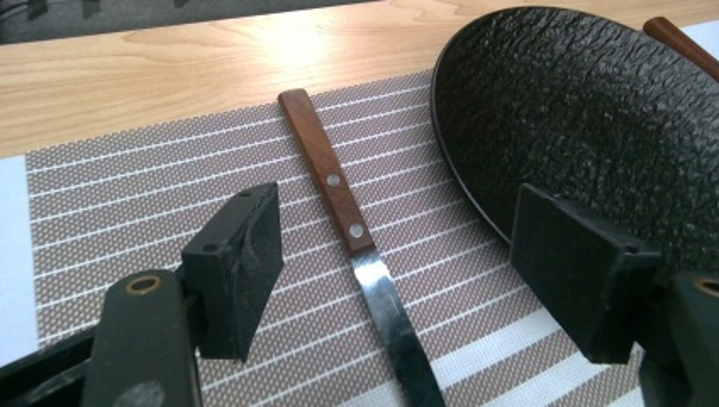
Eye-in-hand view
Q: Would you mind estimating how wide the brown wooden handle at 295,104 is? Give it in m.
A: 0.015 meters
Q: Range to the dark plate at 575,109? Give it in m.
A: 0.224 meters
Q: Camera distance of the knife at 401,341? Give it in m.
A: 0.149 meters
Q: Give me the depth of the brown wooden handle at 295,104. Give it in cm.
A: 19.3 centimeters
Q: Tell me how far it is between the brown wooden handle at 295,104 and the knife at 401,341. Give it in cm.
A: 12.7 centimeters
